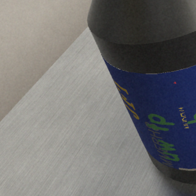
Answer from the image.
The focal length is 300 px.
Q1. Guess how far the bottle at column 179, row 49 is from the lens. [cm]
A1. 10.3 cm.

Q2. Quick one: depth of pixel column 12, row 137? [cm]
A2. 25.7 cm.

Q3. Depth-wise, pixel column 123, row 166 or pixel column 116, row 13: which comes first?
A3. Pixel column 116, row 13.

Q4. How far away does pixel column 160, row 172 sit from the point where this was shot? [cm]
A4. 18.1 cm.

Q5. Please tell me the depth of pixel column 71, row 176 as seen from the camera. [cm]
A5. 20.6 cm.

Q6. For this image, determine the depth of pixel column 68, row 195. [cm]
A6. 19.6 cm.

